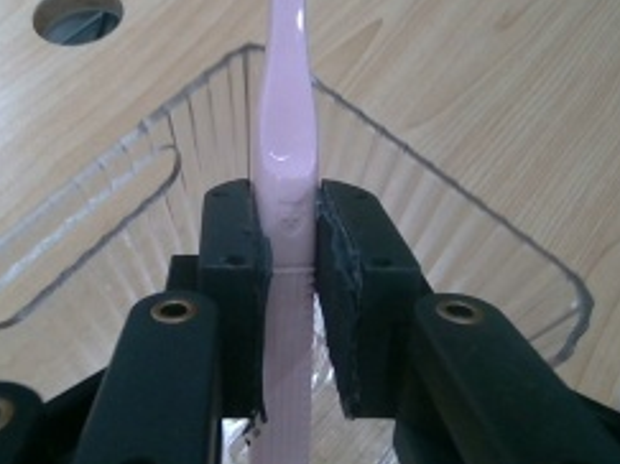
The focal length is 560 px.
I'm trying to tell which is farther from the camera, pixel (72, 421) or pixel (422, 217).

pixel (422, 217)

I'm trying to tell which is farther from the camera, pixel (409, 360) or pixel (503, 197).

pixel (503, 197)

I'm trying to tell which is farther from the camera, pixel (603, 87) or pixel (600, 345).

pixel (603, 87)

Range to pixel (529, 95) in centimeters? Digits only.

28

